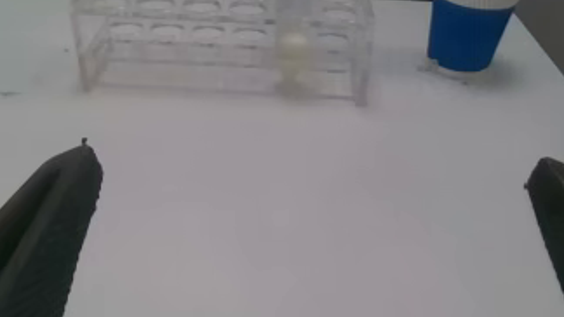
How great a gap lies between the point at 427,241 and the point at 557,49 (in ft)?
4.773

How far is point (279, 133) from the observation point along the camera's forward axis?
1.429ft

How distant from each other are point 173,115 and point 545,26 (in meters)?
1.409

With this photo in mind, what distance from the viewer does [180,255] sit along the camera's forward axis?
0.328 meters

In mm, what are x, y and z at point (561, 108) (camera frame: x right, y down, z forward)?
(239, -42, 493)

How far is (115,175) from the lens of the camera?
0.385 meters

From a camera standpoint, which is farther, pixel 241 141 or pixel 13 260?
pixel 241 141

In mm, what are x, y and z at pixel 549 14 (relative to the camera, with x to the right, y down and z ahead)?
(711, -381, 1546)

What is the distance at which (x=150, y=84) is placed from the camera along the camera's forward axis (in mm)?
482

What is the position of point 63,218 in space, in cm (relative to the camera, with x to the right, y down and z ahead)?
(-4.0, 1.1, 10.1)

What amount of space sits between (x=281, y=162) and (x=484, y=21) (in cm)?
22.6

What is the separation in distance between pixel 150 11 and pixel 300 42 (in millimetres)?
129

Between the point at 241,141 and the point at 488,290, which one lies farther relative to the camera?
the point at 241,141

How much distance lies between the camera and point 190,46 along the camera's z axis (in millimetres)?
473

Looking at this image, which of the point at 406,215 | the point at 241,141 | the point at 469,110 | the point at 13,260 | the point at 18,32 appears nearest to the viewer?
the point at 13,260

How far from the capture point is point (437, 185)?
39.6 centimetres

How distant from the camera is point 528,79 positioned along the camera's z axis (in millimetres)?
532

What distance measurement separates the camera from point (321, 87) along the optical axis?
48.8 cm

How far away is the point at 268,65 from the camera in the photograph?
0.475 meters

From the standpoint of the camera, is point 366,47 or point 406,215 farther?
point 366,47

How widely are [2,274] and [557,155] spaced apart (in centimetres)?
43.0

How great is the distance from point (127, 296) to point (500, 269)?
21.6 cm

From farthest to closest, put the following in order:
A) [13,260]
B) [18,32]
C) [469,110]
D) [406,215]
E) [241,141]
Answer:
[18,32], [469,110], [241,141], [406,215], [13,260]
